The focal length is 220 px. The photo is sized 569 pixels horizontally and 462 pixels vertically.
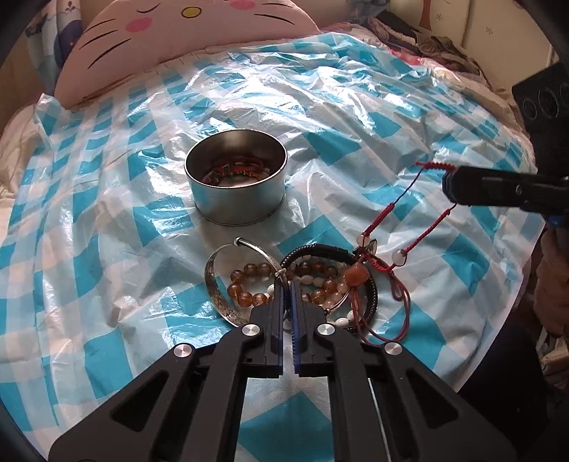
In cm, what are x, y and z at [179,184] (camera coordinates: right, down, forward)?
(-11.8, -5.4, 22.6)

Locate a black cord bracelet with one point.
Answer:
(320,248)

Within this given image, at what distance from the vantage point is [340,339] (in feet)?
0.231

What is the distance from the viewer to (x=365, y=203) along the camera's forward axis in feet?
0.687

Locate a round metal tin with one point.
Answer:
(236, 185)

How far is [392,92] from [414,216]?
36.2 cm

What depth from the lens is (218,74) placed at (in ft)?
1.415

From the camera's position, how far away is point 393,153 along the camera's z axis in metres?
0.263

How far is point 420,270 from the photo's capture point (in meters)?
0.163

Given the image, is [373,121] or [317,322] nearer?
[317,322]

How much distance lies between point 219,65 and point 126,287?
24.80 inches

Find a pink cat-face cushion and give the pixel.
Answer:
(160,32)

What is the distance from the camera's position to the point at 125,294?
0.147m

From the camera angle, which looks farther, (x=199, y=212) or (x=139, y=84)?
(x=139, y=84)

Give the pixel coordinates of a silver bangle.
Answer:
[215,284]

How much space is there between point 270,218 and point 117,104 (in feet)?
2.046

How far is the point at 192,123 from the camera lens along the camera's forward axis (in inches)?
11.64

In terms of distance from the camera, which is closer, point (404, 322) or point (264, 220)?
point (404, 322)

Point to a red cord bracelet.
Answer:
(382,216)

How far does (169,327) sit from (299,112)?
0.322 meters

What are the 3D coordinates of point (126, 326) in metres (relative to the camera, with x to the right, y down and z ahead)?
(-0.126, 0.077, 0.131)

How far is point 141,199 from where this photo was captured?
0.206 m
